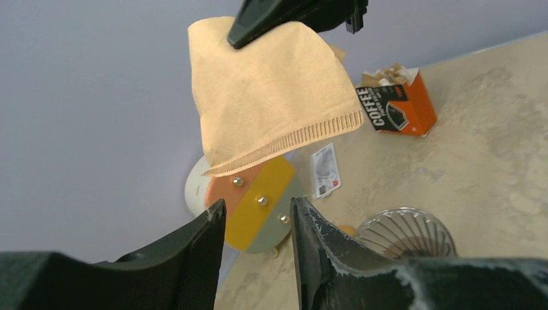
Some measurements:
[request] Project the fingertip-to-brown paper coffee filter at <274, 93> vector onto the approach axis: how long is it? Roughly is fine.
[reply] 3 cm
